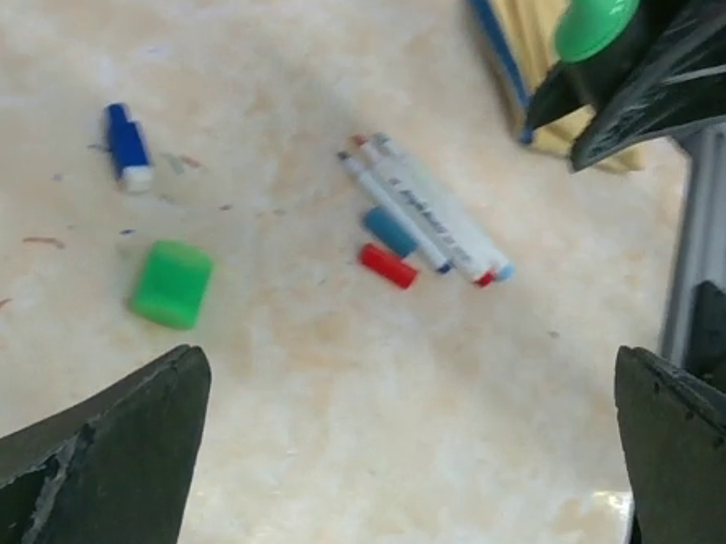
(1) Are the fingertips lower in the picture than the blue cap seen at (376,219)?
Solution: yes
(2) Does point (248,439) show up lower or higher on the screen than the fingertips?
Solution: lower
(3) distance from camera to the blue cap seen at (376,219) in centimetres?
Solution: 37.6 cm
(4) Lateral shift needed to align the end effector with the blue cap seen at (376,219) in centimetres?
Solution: 1.8 cm left
